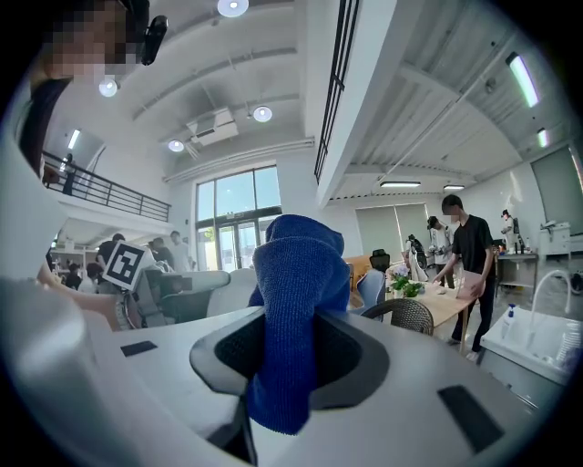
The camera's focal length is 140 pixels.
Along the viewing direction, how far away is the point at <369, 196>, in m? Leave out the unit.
4.34
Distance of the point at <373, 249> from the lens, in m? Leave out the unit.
4.21
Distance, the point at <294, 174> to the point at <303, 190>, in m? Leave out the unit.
0.68
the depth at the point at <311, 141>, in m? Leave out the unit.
4.22
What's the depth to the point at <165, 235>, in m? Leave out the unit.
3.98
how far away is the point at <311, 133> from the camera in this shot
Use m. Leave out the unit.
3.90
